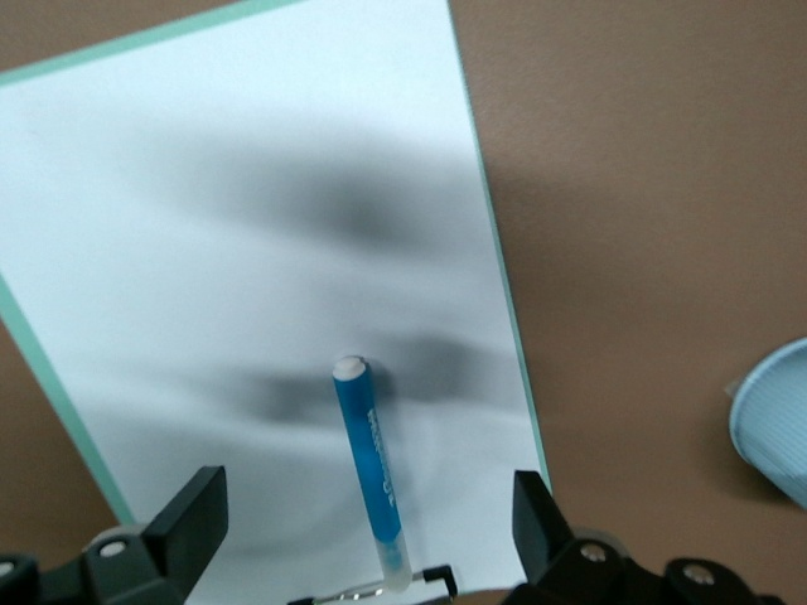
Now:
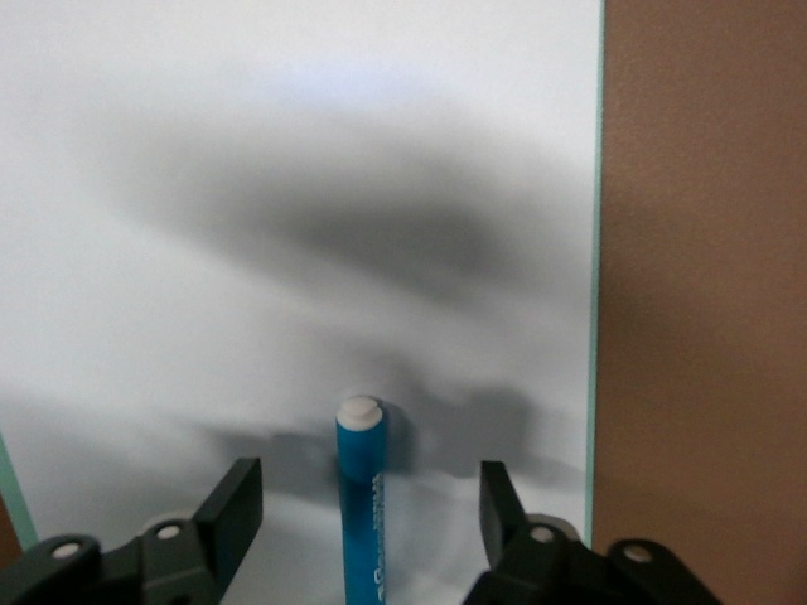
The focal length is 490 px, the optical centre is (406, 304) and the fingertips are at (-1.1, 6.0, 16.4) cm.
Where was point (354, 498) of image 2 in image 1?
[356, 430]
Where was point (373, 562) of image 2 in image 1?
[381, 477]
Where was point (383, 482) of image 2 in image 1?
[376, 415]
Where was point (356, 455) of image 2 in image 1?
[351, 398]
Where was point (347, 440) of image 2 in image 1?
[342, 388]
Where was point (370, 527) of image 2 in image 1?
[372, 451]
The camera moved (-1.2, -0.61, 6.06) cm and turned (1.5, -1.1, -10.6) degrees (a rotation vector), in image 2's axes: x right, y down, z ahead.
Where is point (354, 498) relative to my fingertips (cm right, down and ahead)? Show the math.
In image 1: (356, 430)
Lens distortion: small
Corrected for the turn = (356, 430) rotated by (-1.5, 1.1, 10.6) degrees = (342, 433)
Shift in y = 433 - 498 = -65 px
Pixels from centre = 433 - 304 = 129 px
Depth = (focal length * move down - pixels from centre * move ahead) / shift = (490 * (-0.61) - 129 * 6.06) / (-65) = (-298.9 - 781.74) / (-65) = -1080.64 / (-65) = 16.6 cm
Right of the camera = (x - centre x) * depth / focal length = (354 - 406) * 16.6 / 490 = -1.8 cm
Down from the camera = (y - centre y) * depth / focal length = (498 - 304) * 16.6 / 490 = 6.6 cm
Offset = (right, down, depth) - fingertips = (-1.8, 6.6, 16.6) - (-1.1, 6.0, 16.4) = (-0.7, 0.6, 0.2) cm
Between the fingers? yes
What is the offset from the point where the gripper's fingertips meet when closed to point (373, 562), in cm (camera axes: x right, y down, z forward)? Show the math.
In image 1: (381, 477)
Lens distortion: small
Corrected for the turn = (381, 477) rotated by (-1.5, 1.1, 10.6) degrees = (357, 484)
Shift in y = 484 - 562 = -78 px
Pixels from centre = 484 - 304 = 180 px
Depth = (focal length * move down - pixels from centre * move ahead) / shift = (490 * (-0.61) - 180 * 6.06) / (-78) = (-298.9 - 1090.8) / (-78) = -1389.7 / (-78) = 17.8 cm
Right of the camera = (x - centre x) * depth / focal length = (373 - 406) * 17.8 / 490 = -1.2 cm
Down from the camera = (y - centre y) * depth / focal length = (562 - 304) * 17.8 / 490 = 9.4 cm
Offset = (right, down, depth) - fingertips = (-1.2, 9.4, 17.8) - (-1.1, 6.0, 16.4) = (-0.1, 3.4, 1.4) cm
Between the fingers? no
